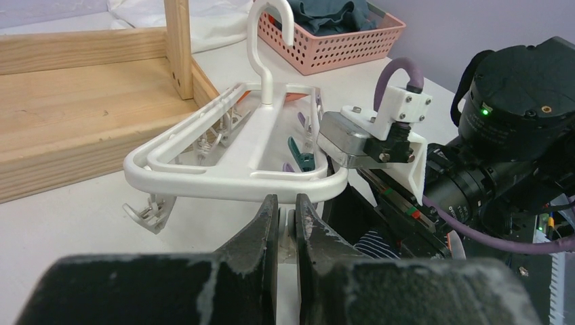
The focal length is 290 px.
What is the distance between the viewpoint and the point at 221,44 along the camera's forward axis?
576mm

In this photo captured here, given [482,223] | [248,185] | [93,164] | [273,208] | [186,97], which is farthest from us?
[186,97]

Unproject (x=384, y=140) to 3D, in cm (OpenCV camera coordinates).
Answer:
(5.2, -1.3, 16.5)

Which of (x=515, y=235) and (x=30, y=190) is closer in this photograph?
(x=30, y=190)

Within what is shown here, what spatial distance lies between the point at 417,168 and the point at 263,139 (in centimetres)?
10.5

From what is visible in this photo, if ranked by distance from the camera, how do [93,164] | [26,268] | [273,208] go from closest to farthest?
[273,208]
[26,268]
[93,164]

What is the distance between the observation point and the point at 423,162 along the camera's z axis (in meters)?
0.18

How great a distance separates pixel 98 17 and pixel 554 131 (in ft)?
2.31

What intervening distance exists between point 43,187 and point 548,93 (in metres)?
0.43

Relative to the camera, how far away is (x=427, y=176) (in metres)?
0.22

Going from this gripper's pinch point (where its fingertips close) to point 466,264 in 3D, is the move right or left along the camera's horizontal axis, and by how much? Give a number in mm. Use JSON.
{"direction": "right", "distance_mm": 22}

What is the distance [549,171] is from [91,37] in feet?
1.88

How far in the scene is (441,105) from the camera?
615 millimetres

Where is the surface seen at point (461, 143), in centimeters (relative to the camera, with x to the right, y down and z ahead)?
(12.6, -1.5, 21.7)

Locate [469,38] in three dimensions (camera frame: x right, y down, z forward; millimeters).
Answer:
(393, -276, 641)

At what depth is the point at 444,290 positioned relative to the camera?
0.03 m

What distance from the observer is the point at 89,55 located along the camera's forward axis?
0.44m

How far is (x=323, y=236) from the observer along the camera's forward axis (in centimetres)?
9.0

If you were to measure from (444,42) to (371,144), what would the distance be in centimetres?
65.4

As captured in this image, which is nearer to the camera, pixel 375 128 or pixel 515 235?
pixel 375 128

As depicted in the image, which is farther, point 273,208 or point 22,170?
point 22,170

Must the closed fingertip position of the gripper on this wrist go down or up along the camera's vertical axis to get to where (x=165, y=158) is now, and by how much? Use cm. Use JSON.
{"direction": "up", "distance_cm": 2.2}

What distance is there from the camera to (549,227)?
43.5 centimetres

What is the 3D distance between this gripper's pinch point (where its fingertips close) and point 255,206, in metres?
0.21

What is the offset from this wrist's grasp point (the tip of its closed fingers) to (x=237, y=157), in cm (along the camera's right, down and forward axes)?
(-3.2, -2.2, 3.5)

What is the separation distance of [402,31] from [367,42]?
117mm

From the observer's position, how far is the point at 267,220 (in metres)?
0.10
